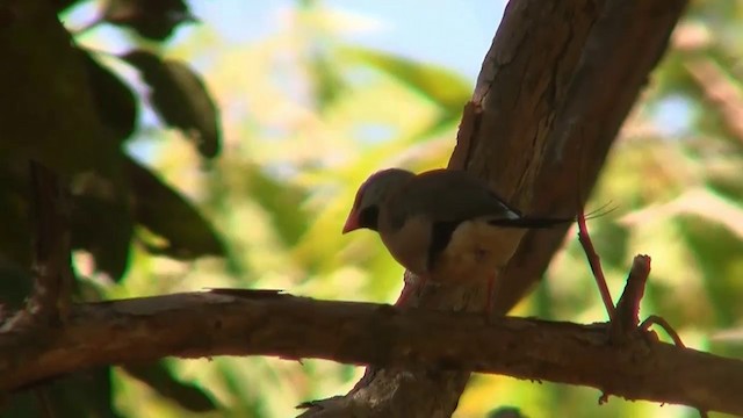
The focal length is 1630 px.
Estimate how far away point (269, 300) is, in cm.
65.4
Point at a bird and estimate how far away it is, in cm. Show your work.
Position in the image: (442, 224)
Edge pixels: (354, 203), (570, 222)
Span in the image = √((570 - 354)² + (222 - 203)²) = 217 px
Real span ≈ 9.9 cm
Distance = focal length × real span / span in the image = 1630 × 9.9 / 217 = 74.4 cm
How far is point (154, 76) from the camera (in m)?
0.801
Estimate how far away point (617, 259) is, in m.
1.091
